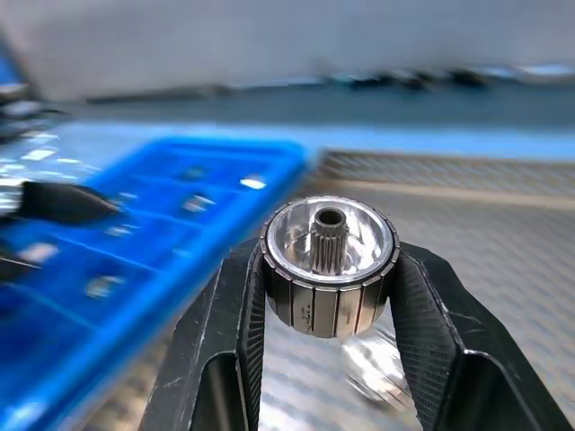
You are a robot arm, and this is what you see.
Query: open gripper how much for the ribbed metal roller at column 330, row 247?
Result: ~3.0 centimeters
Query: I want the one farther from the camera, the blue tray at column 114, row 280 or the ribbed metal roller at column 330, row 247.
Result: the blue tray
